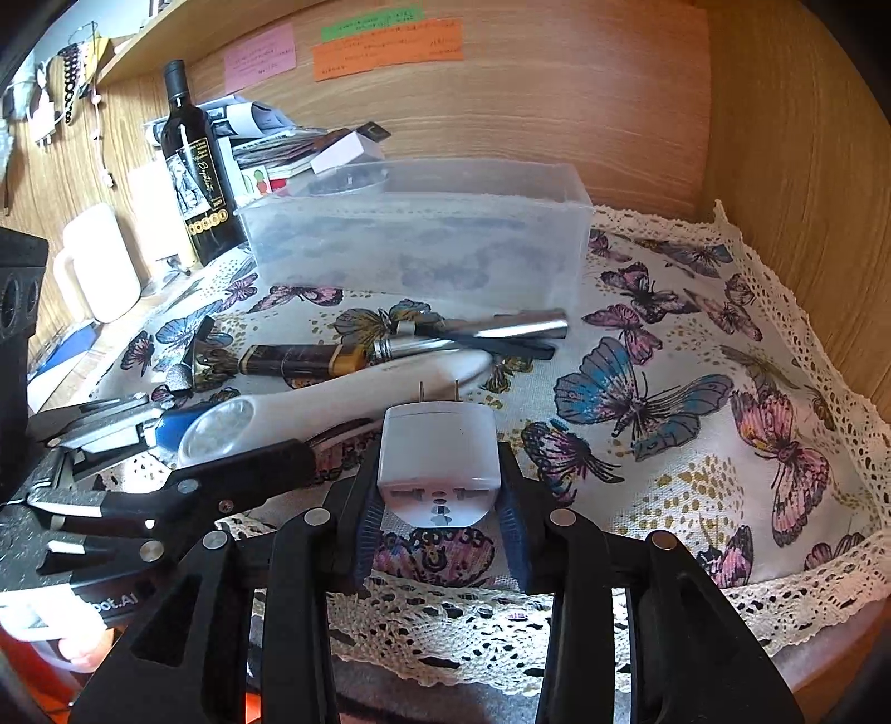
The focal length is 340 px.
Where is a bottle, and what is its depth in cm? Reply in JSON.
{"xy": [205, 202], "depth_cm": 30.2}
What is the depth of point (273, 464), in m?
0.103
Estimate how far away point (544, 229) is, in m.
0.171
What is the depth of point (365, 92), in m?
0.341
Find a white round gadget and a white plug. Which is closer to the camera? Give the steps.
White round gadget: pixel (243, 423), depth: about 11.5 cm
White plug: pixel (437, 468), depth: about 9.3 cm
Compare the depths: 9.3 < 11.5
Closer: white plug
